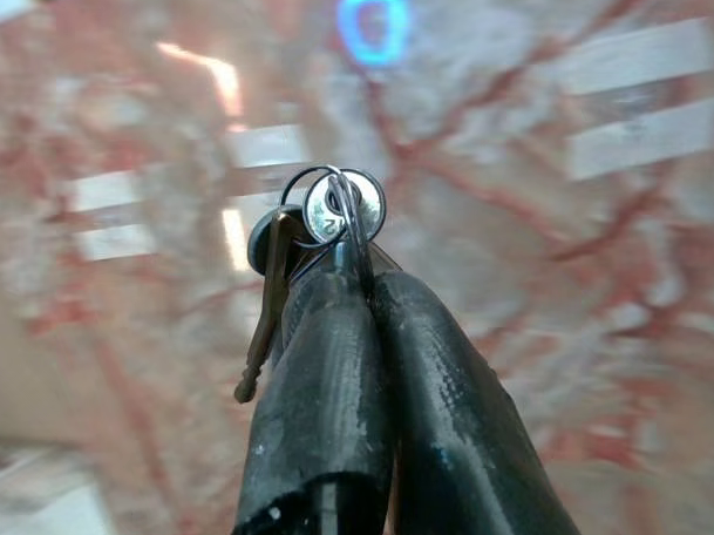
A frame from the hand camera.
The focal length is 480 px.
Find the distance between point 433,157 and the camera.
Close to 381 millimetres.
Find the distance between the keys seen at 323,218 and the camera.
Close to 100 millimetres.
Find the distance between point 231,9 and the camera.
Close to 392 millimetres.
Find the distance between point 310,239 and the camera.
Close to 104 millimetres.
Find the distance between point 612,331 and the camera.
Close to 384 millimetres.
